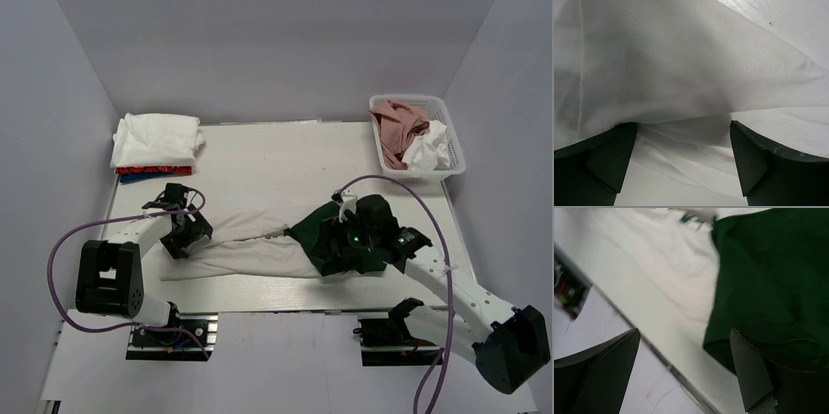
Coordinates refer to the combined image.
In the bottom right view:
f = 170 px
**Question:** Is my end effector aligned on the off-white cloth at (679,264) inside 2 cm? Answer yes or no.
**Answer:** no

**Question:** Along the approach vector, what's the offset from the TCP to the off-white cloth at (679,264)? Tell me briefly.
**Answer:** Roughly 15.4 cm ahead of the tips.

**Question:** By how much, and which way, is the green cloth at (769,272) off to the side of the gripper? Tell me briefly.
**Answer:** About 10.3 cm right, I think.

**Question:** After going 7 cm forward, am I still short of the green cloth at (769,272)? Answer yes or no.
**Answer:** yes

